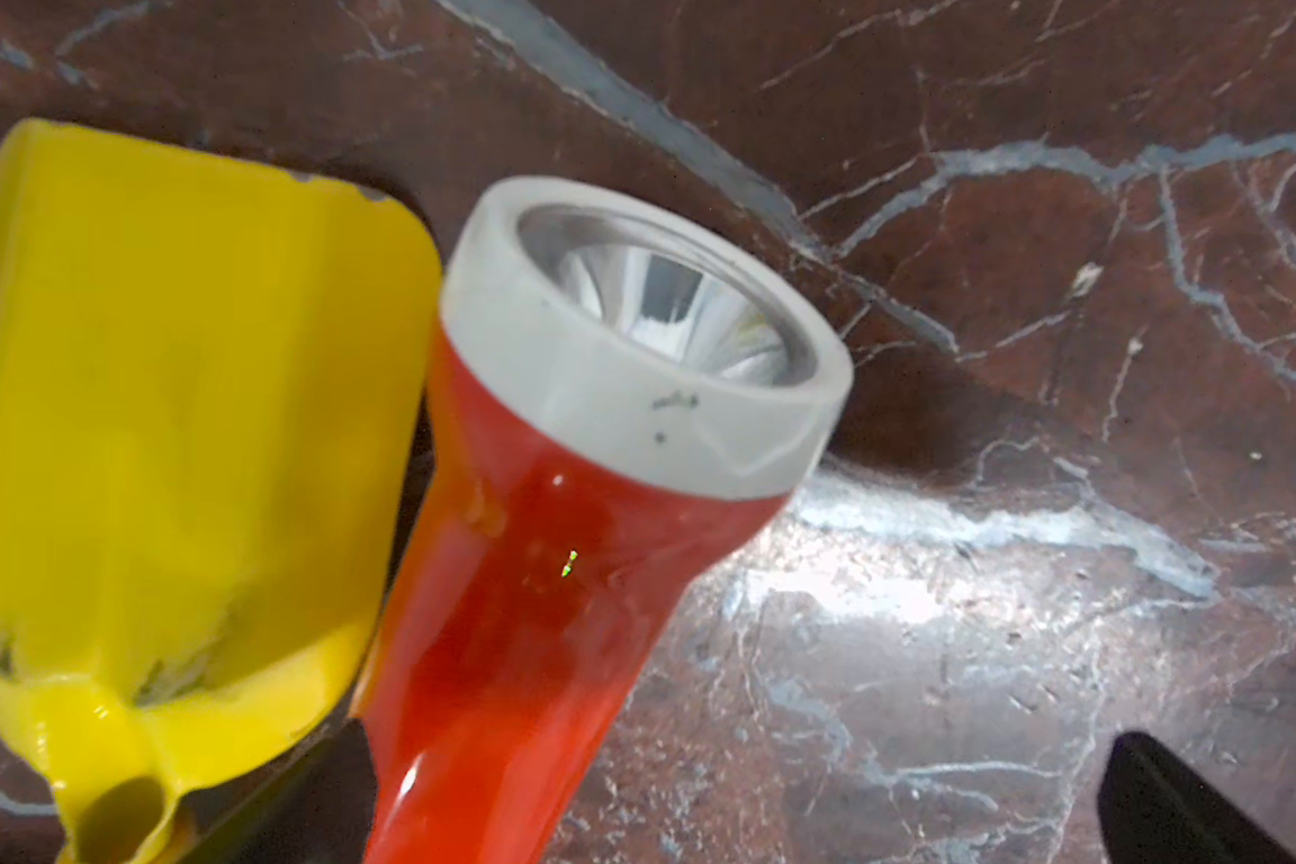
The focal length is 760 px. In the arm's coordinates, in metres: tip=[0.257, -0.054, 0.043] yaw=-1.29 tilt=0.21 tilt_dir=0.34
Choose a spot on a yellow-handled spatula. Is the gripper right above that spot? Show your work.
Yellow-handled spatula: at (172, 398)
Where the gripper would land: (736, 601)
Error right in the image ≈ -0.077 m
Error up in the image ≈ 0.040 m
Image right, in the arm's axes = (cos(yaw), sin(yaw)) = (cos(-1.29), sin(-1.29)) = (0.277, -0.961)
Image up, in the arm's axes = (-sin(yaw), cos(yaw)) = (0.961, 0.277)
Move = error right · image right + error up · image up = -0.077 · (0.277, -0.961) + 0.040 · (0.961, 0.277) = (0.017, 0.085) m
Goal = tip + move = (0.257, -0.054) + (0.017, 0.085) = (0.274, 0.031) m
Length of the move = √(0.017² + 0.085²) = 0.087 m
Lined up (within 0.02 m)? 0.087 ≥ 0.02, so no
